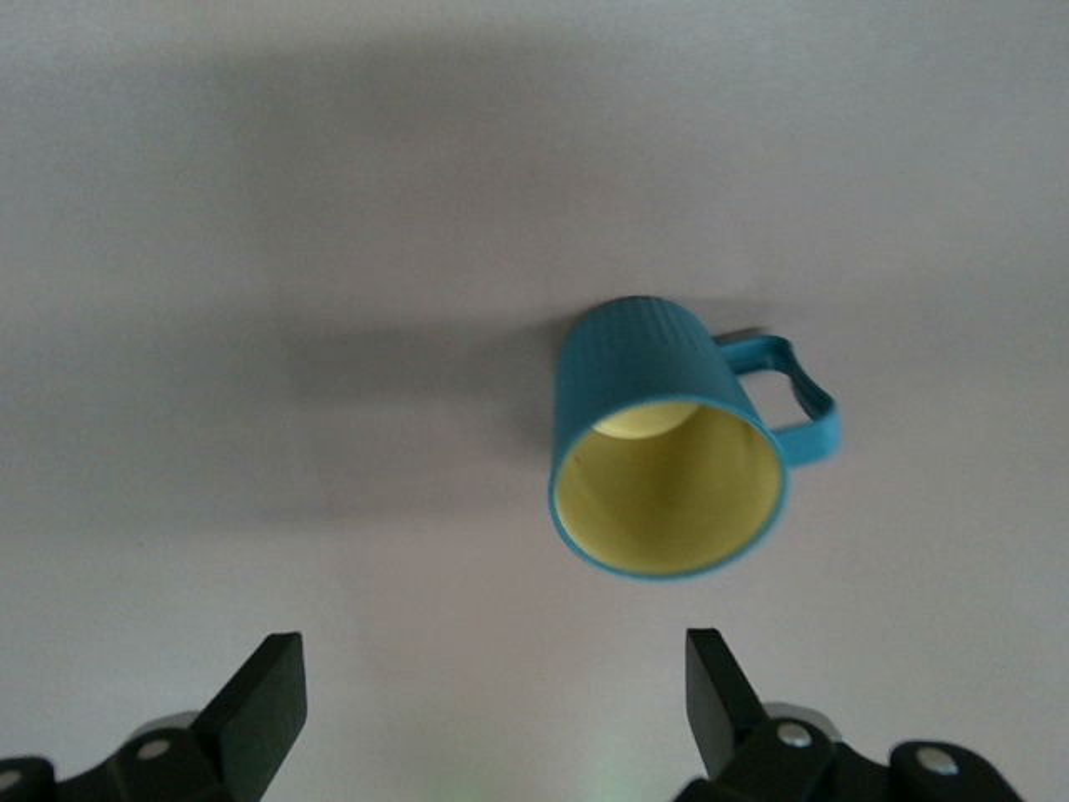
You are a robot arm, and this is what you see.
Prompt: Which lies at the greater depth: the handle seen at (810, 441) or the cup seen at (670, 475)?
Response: the cup

